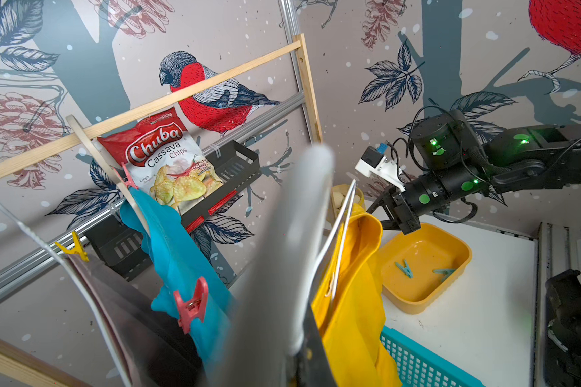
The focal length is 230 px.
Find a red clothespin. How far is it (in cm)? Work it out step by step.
Pixel: (192, 308)
Edges: (177, 308), (206, 303)
Span in pixels = √((206 - 177)² + (308 - 303)²) = 29 px
Real span ≈ 2.4 cm
Depth = focal length × real span / span in pixels = 230 × 2.4 / 29 = 19.0 cm
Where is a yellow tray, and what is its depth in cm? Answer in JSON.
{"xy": [429, 248], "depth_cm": 67.2}
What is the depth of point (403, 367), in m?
0.442
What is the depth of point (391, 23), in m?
0.625
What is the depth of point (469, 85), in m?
0.588
